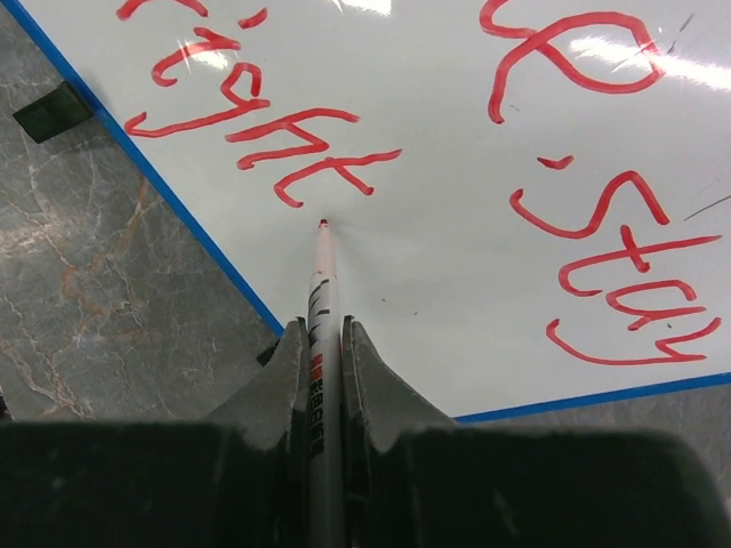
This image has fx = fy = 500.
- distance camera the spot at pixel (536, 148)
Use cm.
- Somewhere near 16.0 cm.
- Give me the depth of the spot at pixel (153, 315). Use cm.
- That's 23.2 cm.
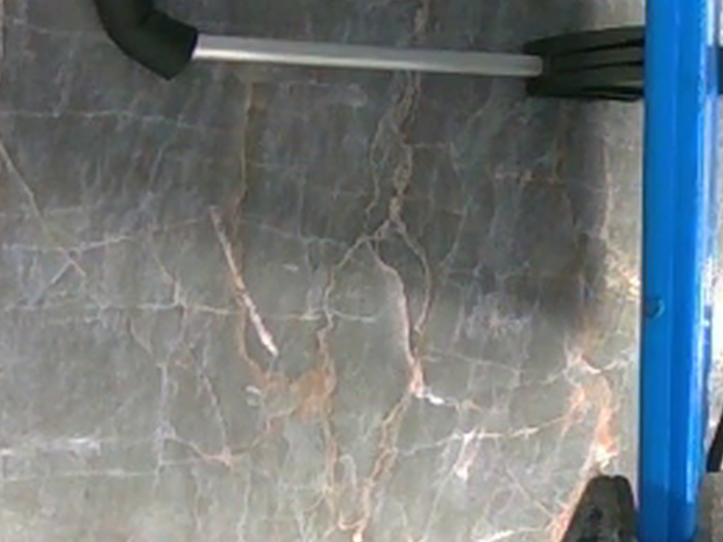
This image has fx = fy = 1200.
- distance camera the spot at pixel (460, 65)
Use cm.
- Somewhere near 28.8 cm.
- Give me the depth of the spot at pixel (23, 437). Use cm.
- That's 24.8 cm.
